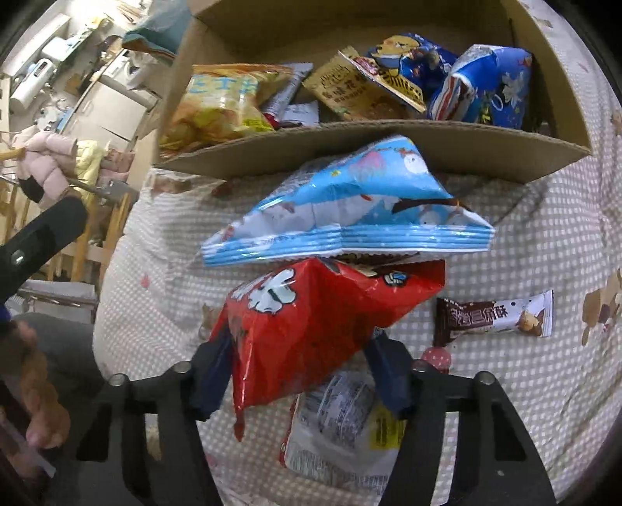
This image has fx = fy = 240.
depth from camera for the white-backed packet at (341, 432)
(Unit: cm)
9.5 centimeters

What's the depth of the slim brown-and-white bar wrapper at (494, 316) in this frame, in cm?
10.8 centimeters

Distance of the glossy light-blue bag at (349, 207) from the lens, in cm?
8.6 centimeters

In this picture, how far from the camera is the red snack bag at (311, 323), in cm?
8.6 centimeters

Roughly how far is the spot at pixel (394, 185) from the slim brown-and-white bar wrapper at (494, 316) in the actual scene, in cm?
10.8 centimeters

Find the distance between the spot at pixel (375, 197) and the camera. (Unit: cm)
8.2 centimeters

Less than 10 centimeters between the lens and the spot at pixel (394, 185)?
yes

